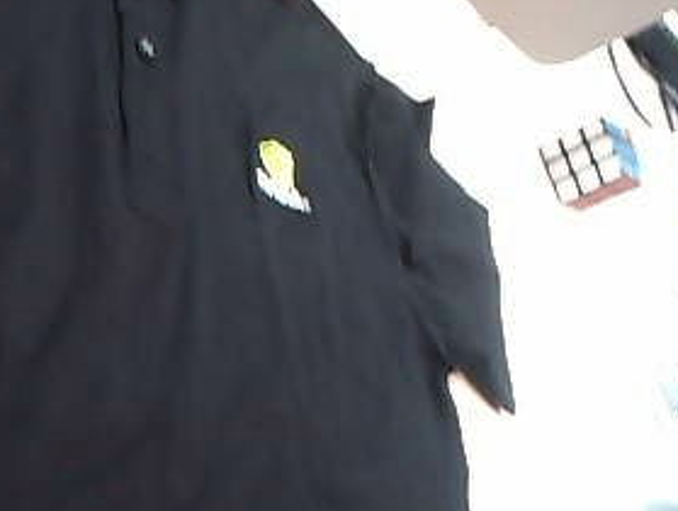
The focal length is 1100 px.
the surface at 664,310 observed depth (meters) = 0.998
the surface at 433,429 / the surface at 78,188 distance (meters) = 0.265
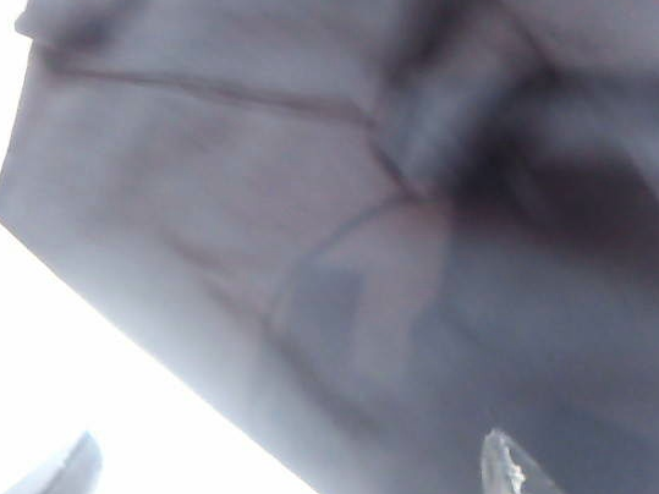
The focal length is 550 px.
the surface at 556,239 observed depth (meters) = 0.174
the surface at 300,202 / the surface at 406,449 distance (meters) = 0.109
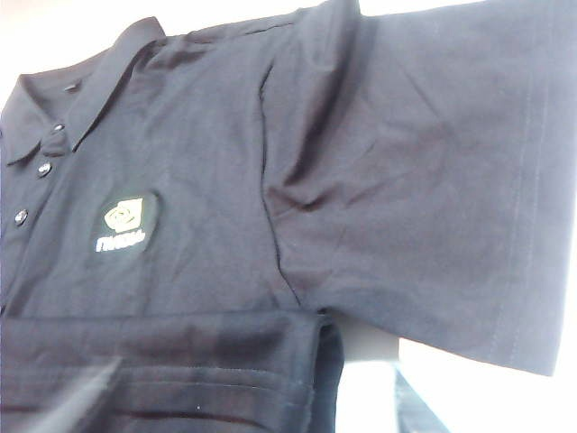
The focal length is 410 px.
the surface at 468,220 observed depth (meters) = 0.165
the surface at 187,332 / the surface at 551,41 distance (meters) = 0.209
